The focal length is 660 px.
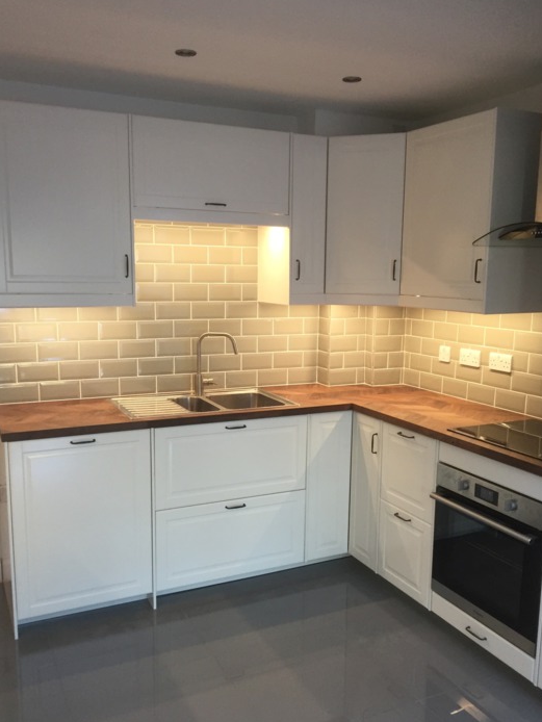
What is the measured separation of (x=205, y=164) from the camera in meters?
3.19

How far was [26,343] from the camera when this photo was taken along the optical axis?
3.25 metres

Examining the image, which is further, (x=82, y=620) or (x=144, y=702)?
(x=82, y=620)

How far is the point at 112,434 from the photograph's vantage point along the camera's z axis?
2.90 m

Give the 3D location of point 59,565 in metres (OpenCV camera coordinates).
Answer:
(-0.93, 0.90, 2.88)

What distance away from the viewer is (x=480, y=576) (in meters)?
2.62

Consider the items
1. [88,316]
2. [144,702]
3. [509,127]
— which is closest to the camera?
[144,702]

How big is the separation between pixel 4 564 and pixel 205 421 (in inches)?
47.4

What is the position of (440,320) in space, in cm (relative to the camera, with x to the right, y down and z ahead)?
(95, -22, 365)

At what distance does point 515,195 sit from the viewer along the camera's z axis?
2.88m

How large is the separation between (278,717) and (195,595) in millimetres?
964

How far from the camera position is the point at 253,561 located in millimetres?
3292

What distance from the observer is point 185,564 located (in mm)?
3133

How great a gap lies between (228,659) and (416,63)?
2595 mm

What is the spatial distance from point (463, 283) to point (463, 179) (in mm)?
471

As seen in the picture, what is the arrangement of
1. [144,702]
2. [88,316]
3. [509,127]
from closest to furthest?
1. [144,702]
2. [509,127]
3. [88,316]

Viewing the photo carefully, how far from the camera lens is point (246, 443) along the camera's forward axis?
10.5 ft

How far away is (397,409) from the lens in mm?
3237

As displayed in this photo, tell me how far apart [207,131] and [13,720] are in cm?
260

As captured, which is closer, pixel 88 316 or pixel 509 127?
pixel 509 127

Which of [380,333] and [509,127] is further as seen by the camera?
[380,333]

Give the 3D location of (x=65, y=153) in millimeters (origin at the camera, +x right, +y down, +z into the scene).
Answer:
(-911, -918, 2936)

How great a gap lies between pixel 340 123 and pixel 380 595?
250cm
